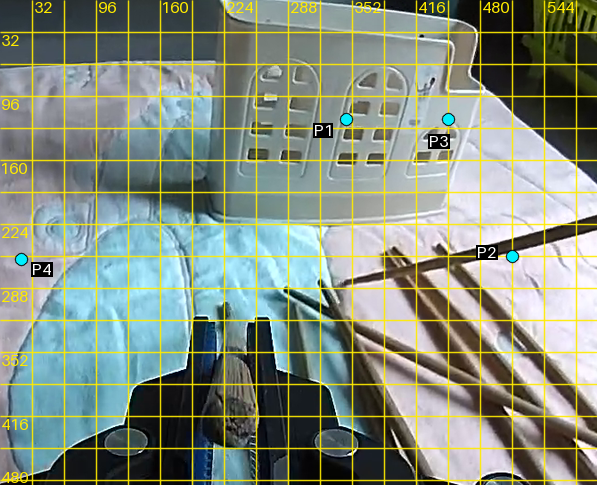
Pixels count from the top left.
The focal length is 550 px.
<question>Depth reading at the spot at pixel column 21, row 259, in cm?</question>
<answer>Its depth is about 31.1 centimeters.</answer>
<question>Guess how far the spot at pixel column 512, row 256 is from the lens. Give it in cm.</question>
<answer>It's roughly 40.9 centimeters from the lens.</answer>
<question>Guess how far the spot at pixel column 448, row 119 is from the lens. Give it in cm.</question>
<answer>About 38.2 centimeters.</answer>
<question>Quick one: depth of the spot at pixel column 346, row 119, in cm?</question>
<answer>That's 35.1 centimeters.</answer>
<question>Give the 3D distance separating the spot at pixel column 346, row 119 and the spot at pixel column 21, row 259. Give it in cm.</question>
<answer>It comes to 22.6 centimeters.</answer>
